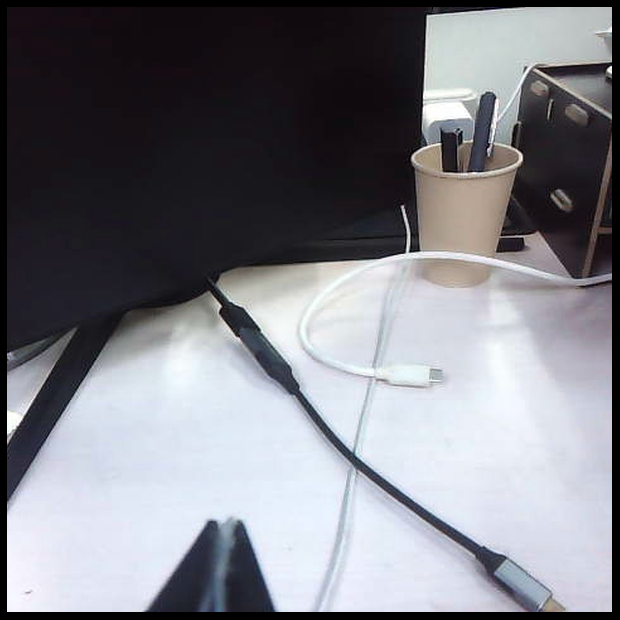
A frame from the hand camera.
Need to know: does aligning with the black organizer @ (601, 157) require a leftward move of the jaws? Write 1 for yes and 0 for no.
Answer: 0
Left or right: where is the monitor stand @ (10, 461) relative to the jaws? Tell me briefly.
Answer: Going by the photo, left.
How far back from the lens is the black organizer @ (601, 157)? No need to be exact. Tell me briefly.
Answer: 381mm or so.
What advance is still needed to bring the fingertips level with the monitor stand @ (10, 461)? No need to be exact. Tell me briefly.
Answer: 169mm from the fingertips.
